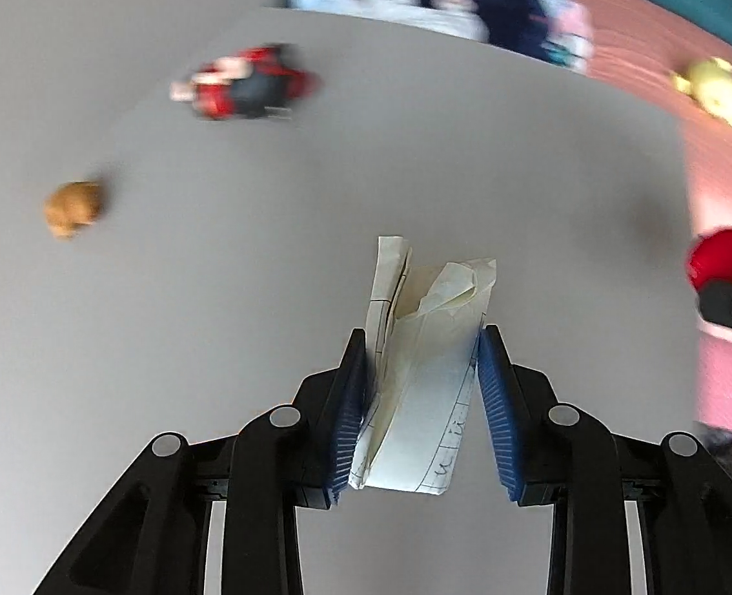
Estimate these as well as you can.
Of the surface at (186, 386) and the surface at (377, 459), the one farther from the camera is the surface at (186, 386).
The camera sees the surface at (624, 283) at a depth of 20.5cm.
Along the camera's viewing axis, the surface at (536, 455) is 6.6cm out.
Out of the surface at (365, 555) and the surface at (516, 260), the one further from the camera is the surface at (516, 260).
Measured from the camera, the surface at (536, 249) is 21.8cm away.
Taking depth into account, the surface at (365, 555) and the surface at (516, 260) are 17.6cm apart.
